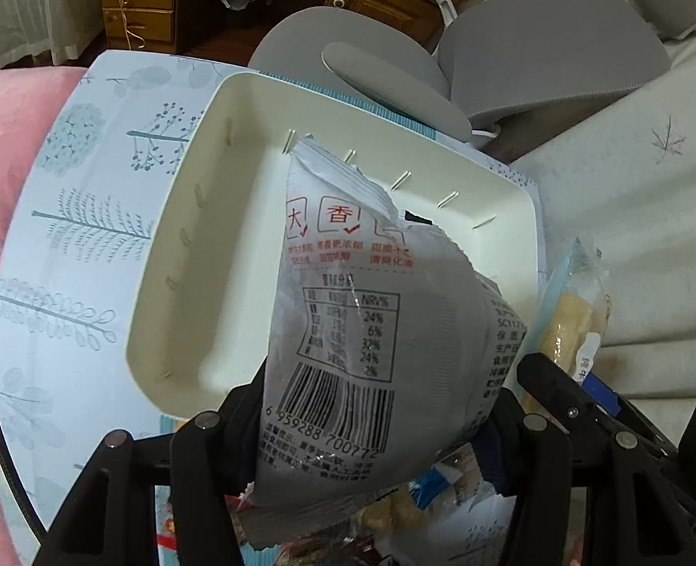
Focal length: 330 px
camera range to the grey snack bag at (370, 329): 7.0 cm
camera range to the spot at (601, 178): 34.7 cm
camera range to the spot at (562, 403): 11.9 cm
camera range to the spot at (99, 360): 21.7 cm
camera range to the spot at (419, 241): 7.6 cm
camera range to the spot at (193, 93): 28.4 cm
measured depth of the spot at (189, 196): 22.3 cm
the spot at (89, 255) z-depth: 22.7 cm
